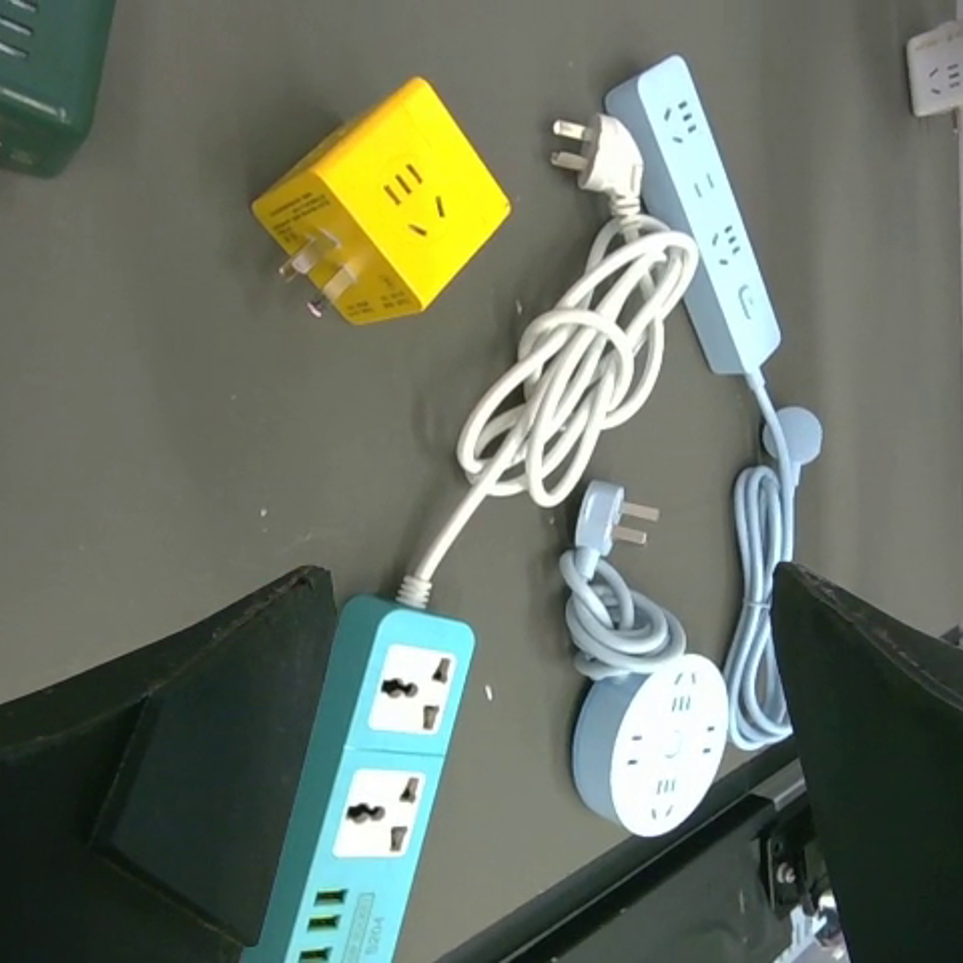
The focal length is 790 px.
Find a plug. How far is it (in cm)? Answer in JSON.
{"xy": [610, 165], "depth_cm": 37.7}
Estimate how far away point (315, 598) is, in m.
0.140
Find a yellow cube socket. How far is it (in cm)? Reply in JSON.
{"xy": [384, 211], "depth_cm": 26.4}
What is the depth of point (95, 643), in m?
0.267
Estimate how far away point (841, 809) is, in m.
0.111
